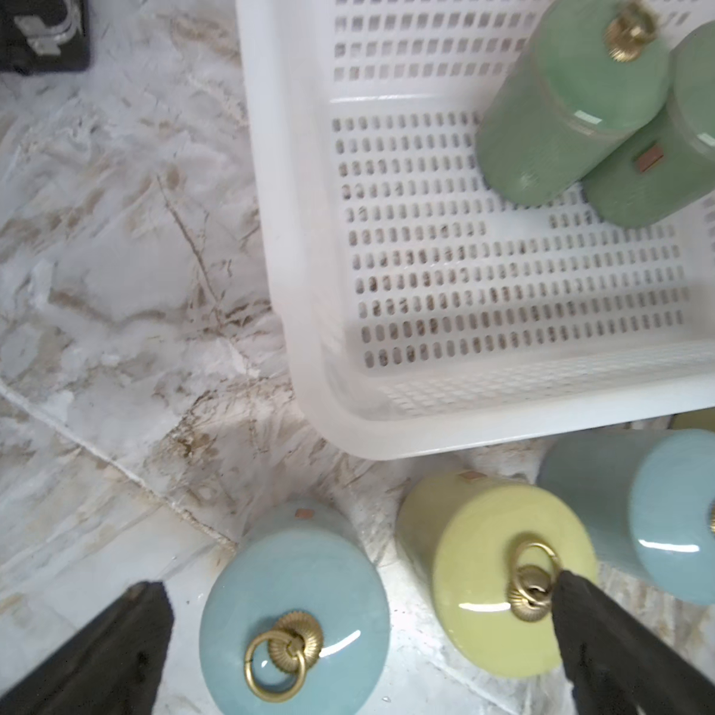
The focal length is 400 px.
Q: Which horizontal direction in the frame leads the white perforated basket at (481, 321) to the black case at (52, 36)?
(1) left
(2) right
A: (1)
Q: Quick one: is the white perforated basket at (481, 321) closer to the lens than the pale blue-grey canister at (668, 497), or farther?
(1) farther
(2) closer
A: (1)
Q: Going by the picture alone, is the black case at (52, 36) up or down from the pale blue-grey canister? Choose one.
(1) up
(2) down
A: (1)
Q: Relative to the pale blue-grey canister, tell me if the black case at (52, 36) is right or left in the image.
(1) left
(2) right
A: (1)
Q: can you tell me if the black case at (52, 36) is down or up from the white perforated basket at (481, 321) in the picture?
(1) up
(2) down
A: (1)
